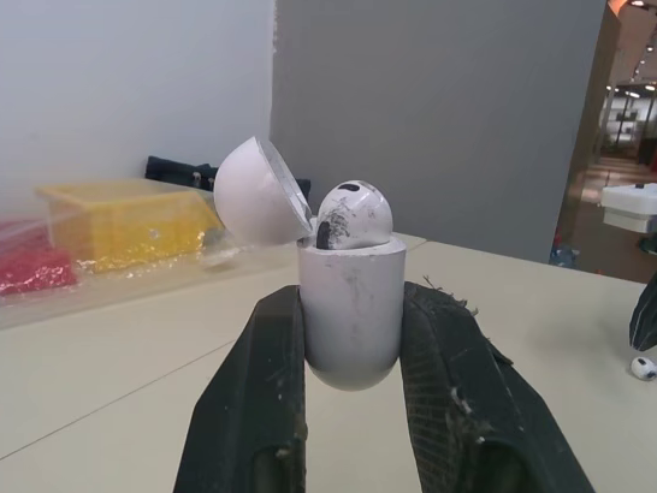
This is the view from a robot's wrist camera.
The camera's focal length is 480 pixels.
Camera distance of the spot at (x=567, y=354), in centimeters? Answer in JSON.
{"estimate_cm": 38.5}
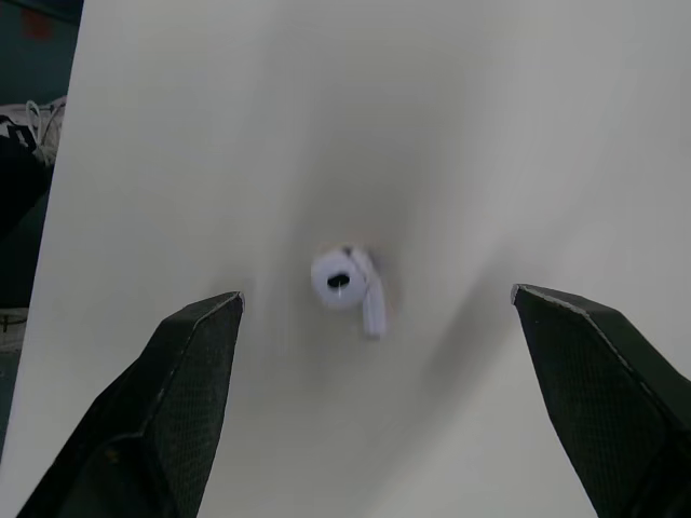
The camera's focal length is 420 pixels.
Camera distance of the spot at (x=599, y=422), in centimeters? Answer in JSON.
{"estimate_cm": 6.7}
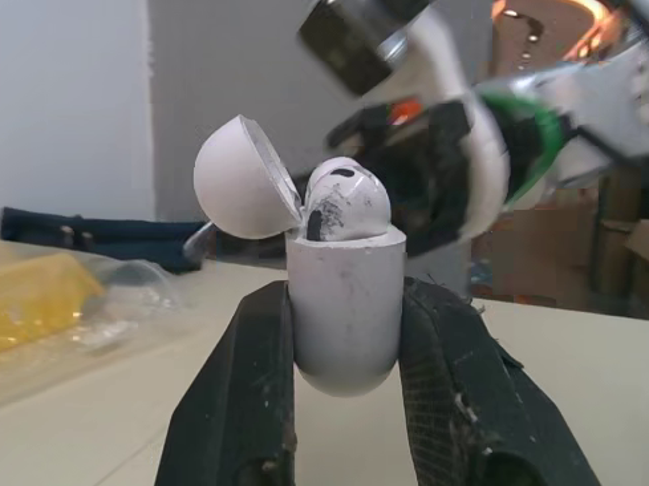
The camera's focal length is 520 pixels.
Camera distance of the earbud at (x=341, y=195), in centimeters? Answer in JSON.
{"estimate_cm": 8.6}
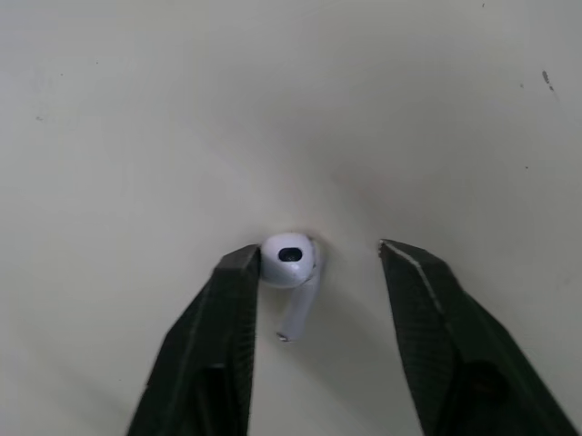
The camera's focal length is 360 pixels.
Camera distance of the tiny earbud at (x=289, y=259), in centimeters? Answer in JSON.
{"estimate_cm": 10.0}
